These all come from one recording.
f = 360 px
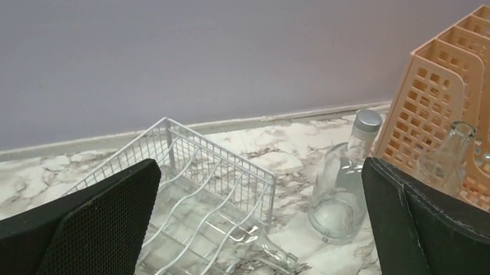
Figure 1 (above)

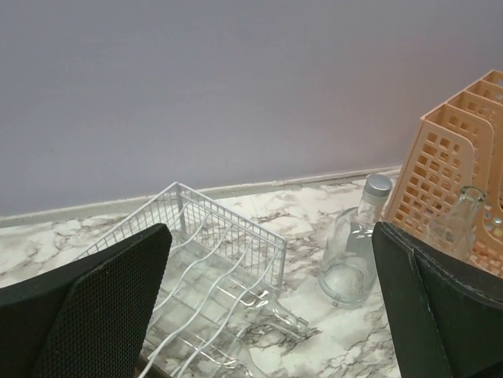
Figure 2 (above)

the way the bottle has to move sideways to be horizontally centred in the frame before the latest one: left.
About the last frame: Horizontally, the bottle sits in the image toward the right.
